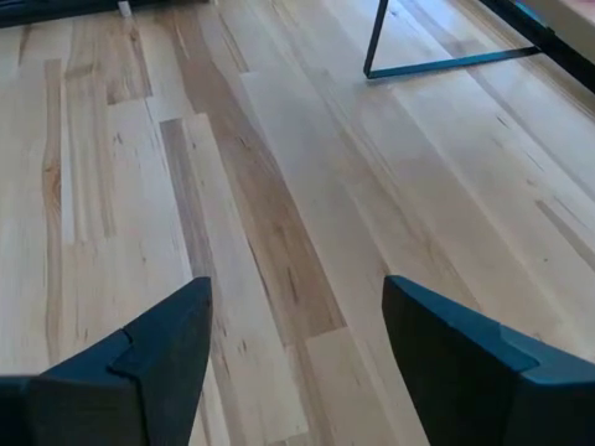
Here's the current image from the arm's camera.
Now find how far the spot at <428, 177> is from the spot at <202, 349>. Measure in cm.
Close to 28.0 cm.
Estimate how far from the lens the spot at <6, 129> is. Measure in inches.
13.4 in or so.
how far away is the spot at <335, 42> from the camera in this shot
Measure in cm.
43.6 cm or so.
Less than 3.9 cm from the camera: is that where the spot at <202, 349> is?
No.
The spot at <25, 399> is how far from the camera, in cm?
It's roughly 3.3 cm from the lens.
